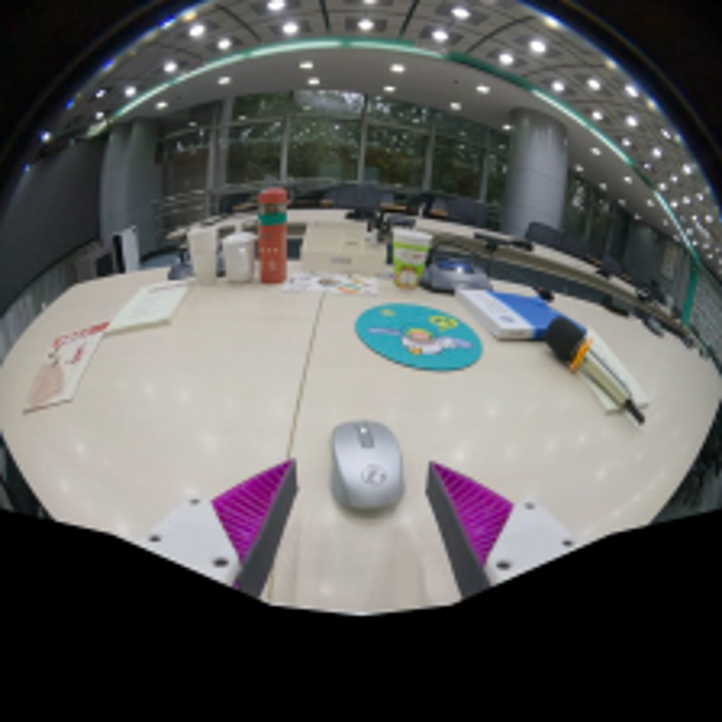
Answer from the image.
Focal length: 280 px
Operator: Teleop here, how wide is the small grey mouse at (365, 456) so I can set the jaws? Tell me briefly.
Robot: A grasp on the small grey mouse at (365, 456) requires a jaw opening of about 5.5cm.
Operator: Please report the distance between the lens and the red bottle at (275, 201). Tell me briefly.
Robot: The red bottle at (275, 201) lies at roughly 52.0cm from the camera.
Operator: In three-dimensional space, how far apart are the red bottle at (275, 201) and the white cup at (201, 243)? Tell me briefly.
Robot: The straight-line distance between the red bottle at (275, 201) and the white cup at (201, 243) is 20.6cm.
